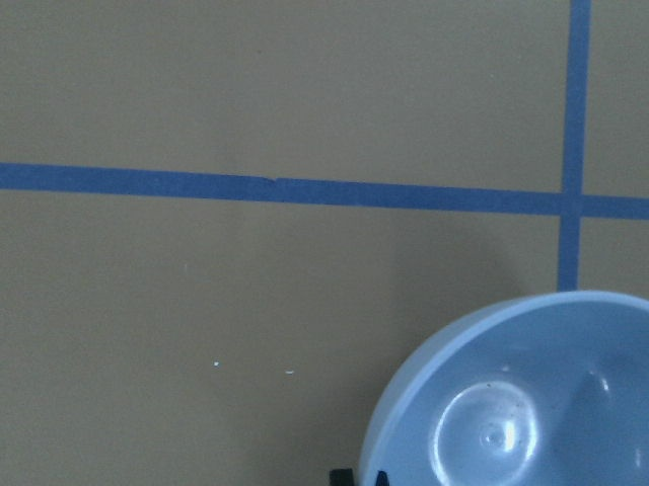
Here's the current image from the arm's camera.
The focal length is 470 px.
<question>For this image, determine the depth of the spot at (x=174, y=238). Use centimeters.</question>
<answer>18.5 centimeters</answer>
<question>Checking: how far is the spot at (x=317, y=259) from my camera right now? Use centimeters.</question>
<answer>19.3 centimeters</answer>
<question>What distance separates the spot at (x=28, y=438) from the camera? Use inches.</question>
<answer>7.0 inches</answer>
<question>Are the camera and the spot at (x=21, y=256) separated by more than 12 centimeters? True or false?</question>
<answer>True</answer>
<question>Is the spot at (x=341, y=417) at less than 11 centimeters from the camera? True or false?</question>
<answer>False</answer>
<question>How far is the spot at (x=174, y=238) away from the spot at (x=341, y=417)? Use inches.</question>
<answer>3.9 inches</answer>
